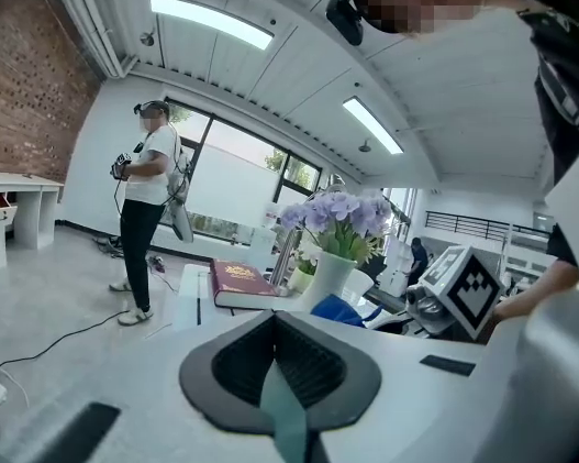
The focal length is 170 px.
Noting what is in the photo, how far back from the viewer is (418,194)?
449.2cm

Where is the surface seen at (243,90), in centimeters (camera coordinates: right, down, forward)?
(-68.1, -224.0, 209.1)

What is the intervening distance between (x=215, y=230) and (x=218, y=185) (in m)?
0.82

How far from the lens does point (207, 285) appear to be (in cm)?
41.8

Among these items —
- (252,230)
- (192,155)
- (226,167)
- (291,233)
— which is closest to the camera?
(291,233)

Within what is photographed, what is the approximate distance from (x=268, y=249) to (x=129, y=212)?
2162mm

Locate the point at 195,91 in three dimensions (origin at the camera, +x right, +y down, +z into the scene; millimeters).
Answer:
(-1446, -2241, 1910)

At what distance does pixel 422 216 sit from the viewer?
180.92 inches

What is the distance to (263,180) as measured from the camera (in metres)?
3.14

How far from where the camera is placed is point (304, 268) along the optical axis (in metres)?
0.64

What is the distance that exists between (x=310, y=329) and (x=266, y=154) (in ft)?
11.18

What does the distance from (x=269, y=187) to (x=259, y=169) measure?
0.40 m

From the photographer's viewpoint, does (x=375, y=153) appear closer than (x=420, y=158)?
No

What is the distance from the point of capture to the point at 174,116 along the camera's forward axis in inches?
82.38

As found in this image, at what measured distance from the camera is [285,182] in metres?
3.39

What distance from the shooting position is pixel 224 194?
9.184 ft

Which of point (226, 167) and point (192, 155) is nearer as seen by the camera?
point (192, 155)

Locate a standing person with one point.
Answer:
(146, 209)
